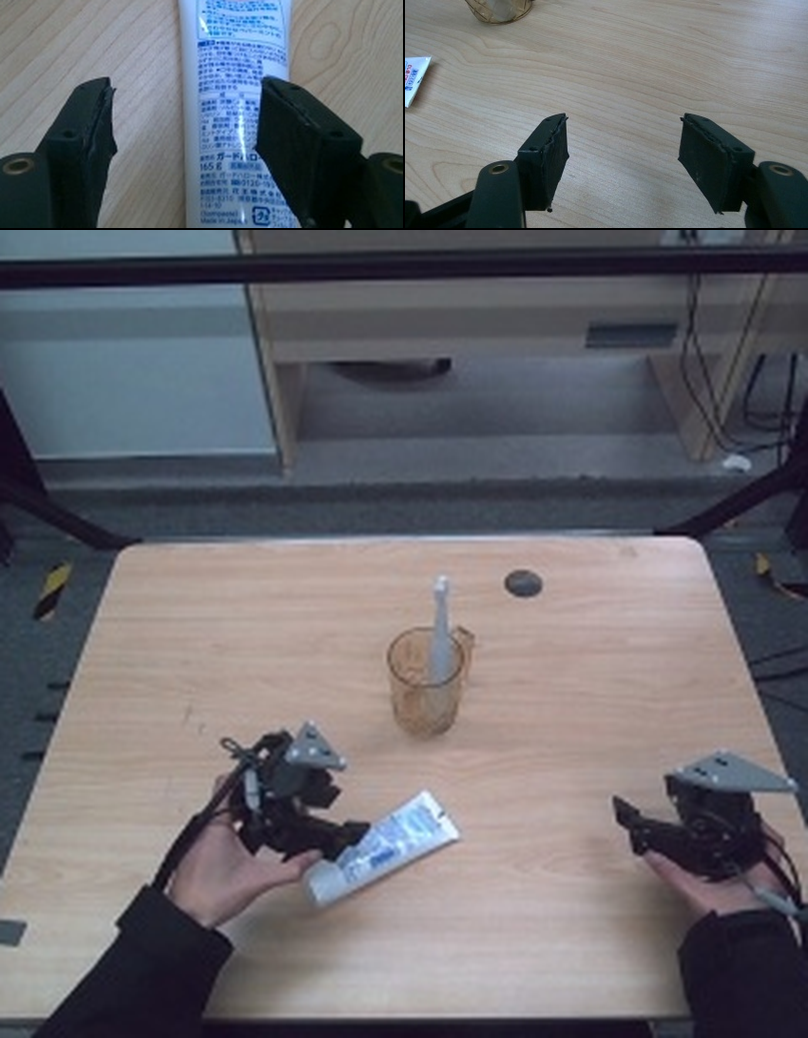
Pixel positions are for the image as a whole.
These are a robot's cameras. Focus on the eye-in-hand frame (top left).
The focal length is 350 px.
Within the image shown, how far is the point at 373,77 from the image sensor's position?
0.188 m

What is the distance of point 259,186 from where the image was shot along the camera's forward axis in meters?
0.127

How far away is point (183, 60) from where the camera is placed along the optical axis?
0.510 ft

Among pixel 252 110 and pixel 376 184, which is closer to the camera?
pixel 376 184

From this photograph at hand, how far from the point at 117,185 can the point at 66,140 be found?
88mm

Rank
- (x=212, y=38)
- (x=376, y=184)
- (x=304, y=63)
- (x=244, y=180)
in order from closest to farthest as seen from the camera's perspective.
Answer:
(x=376, y=184)
(x=244, y=180)
(x=212, y=38)
(x=304, y=63)

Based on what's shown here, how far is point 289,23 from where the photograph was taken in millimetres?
173

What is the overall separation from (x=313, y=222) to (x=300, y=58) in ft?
0.383

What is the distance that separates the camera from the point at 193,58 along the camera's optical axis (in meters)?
0.150

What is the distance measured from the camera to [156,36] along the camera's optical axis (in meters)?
0.170

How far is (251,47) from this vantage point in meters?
0.152

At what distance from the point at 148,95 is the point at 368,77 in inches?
4.36

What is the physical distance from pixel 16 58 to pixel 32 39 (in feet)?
0.040

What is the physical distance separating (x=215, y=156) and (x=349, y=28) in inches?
4.41

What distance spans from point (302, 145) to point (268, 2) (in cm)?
11.0

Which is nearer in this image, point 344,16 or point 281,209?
point 281,209

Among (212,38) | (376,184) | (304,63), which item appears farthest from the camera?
(304,63)

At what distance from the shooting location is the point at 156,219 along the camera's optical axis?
0.498ft

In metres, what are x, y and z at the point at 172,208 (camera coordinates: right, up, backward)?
(-0.013, -0.040, -0.154)

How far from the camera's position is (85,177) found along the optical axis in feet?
0.232

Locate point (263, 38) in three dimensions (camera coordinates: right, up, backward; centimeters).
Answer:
(2.7, 3.4, -15.6)

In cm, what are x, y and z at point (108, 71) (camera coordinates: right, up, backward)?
(-4.5, 2.0, -16.2)
